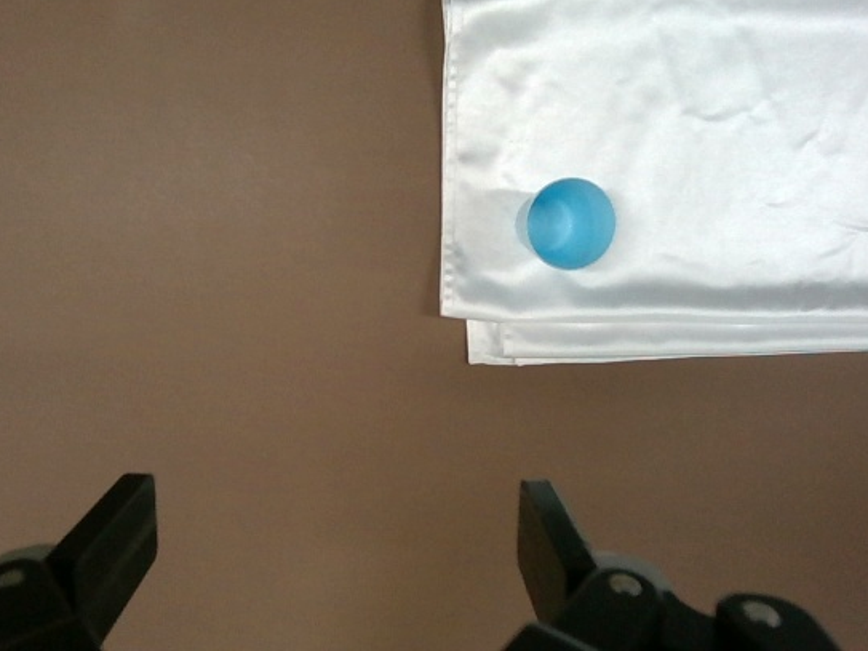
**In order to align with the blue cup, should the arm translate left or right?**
Right

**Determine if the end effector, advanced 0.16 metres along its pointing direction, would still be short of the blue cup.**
Yes

